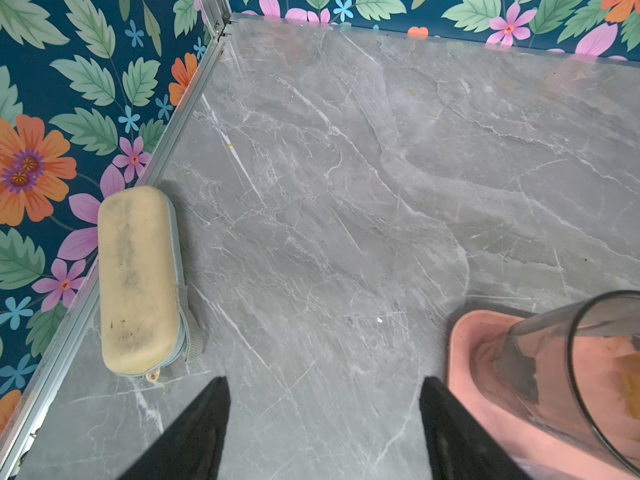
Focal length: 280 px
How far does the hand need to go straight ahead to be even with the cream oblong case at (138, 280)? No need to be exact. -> About 156mm.
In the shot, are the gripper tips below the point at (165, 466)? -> No.
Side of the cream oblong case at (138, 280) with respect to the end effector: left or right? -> Left, no doubt.
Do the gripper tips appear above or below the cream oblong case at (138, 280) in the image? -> In the image, the gripper tips are below the cream oblong case at (138, 280).
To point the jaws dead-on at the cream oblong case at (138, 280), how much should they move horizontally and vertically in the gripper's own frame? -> It's 174mm left and 64mm down.
